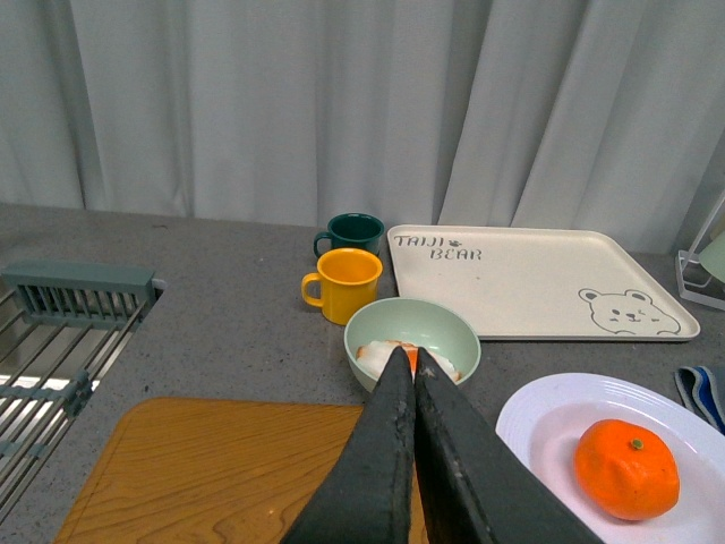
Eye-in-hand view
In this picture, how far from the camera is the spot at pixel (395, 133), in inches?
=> approximately 26.3in
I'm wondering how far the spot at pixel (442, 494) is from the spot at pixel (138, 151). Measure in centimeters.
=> approximately 76.0cm
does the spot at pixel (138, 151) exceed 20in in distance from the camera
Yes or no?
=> yes
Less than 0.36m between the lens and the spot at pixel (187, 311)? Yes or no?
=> no
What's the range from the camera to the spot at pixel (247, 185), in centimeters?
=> approximately 72.5cm
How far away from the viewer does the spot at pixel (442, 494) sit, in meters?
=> approximately 0.073m
